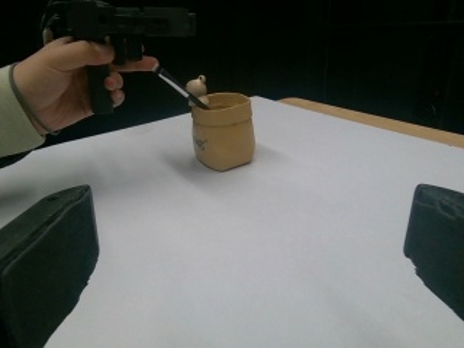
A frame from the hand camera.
**What's the grasp width for the cup?**
71mm

**How far does the cup lie from the point of view of this shot?**
356mm

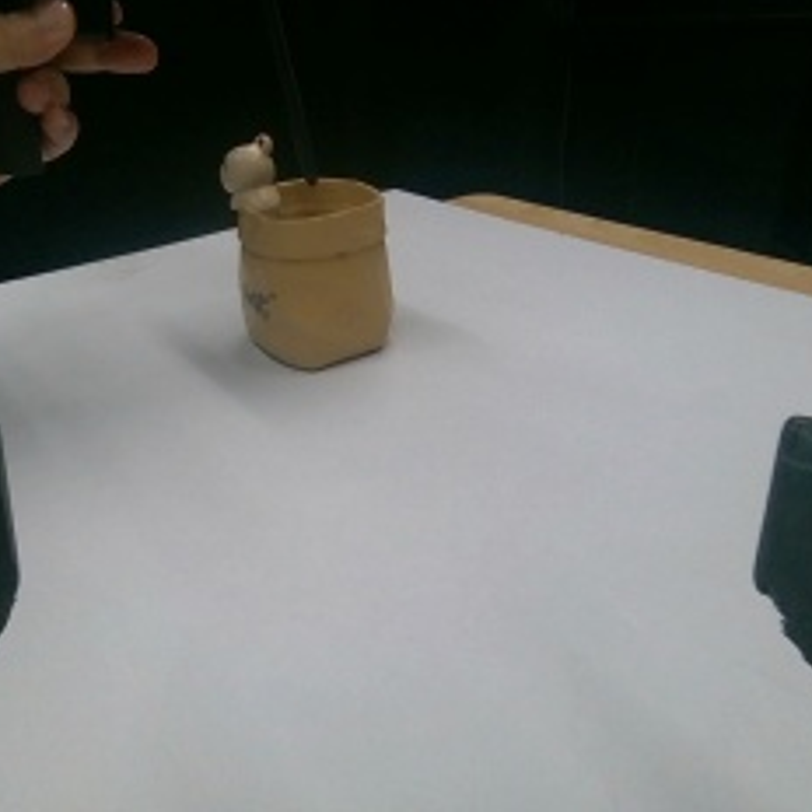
**How far does the cup lie from the point of view of this shot?**
352mm

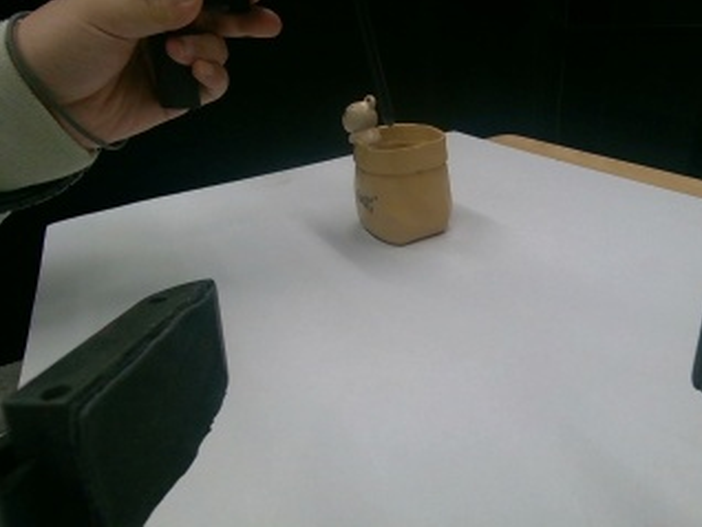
**How far does the cup lie from the point of view of this shot?**
352mm

